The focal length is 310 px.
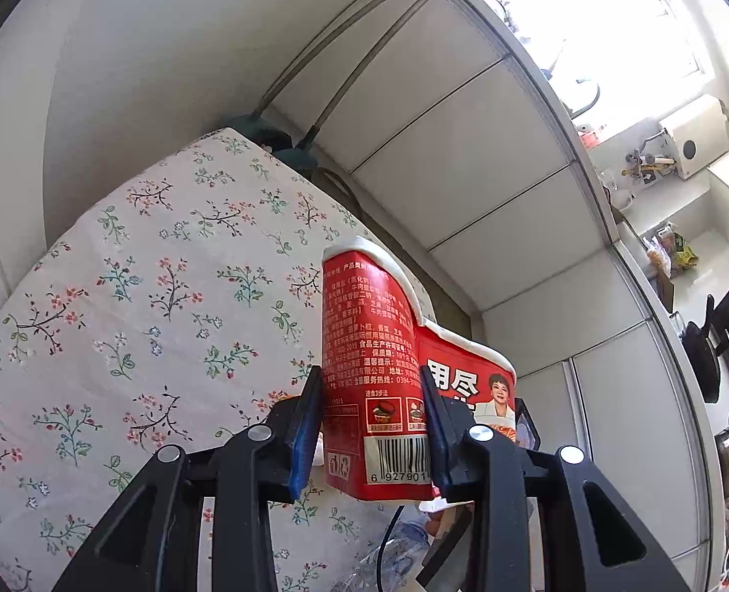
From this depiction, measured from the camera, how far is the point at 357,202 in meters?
0.991

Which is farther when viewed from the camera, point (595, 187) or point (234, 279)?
point (595, 187)

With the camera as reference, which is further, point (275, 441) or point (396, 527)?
point (396, 527)

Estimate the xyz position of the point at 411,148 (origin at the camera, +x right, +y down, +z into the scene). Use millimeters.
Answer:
(133, -431, 825)

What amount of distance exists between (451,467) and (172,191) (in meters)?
0.323

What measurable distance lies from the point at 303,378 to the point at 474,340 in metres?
1.079

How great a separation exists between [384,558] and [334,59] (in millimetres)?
1012

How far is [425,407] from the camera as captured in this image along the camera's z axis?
9.2 centimetres

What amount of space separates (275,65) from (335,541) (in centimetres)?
89.5

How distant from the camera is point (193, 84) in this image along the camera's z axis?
1.246 feet

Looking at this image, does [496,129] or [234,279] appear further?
[496,129]

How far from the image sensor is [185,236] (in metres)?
0.250

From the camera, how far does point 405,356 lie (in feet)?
0.320

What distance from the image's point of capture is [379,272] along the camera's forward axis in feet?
0.363

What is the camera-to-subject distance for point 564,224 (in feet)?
2.893

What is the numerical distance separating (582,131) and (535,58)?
15.70 inches

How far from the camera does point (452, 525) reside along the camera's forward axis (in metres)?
0.203

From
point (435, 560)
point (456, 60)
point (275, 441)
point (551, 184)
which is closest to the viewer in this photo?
point (275, 441)

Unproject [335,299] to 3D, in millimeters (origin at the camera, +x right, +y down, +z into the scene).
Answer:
(-10, 1, 107)

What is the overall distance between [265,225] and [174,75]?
0.307 meters

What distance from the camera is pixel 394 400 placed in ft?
0.288

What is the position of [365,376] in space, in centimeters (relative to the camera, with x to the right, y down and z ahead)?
(0.0, 2.4, 9.2)

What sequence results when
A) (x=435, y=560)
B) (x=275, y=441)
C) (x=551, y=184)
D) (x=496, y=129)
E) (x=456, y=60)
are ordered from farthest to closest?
1. (x=551, y=184)
2. (x=496, y=129)
3. (x=456, y=60)
4. (x=435, y=560)
5. (x=275, y=441)
